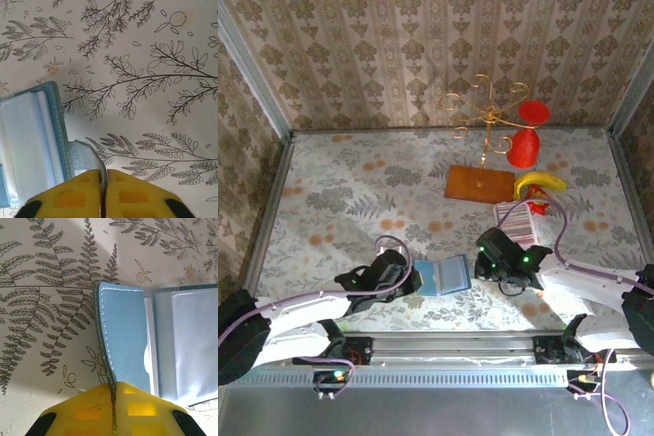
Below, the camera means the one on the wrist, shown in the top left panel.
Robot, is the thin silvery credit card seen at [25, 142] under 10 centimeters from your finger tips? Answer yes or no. yes
